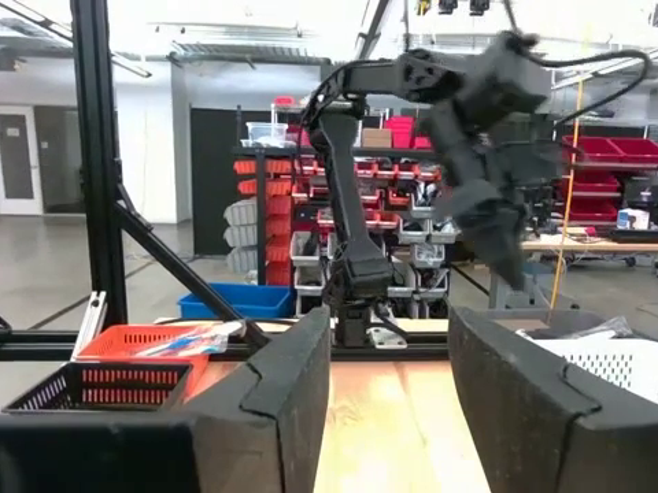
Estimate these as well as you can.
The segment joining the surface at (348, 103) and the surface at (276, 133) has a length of 216.0cm.
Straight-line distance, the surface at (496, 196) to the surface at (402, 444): 28.2cm.
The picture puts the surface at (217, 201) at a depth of 479.3cm.
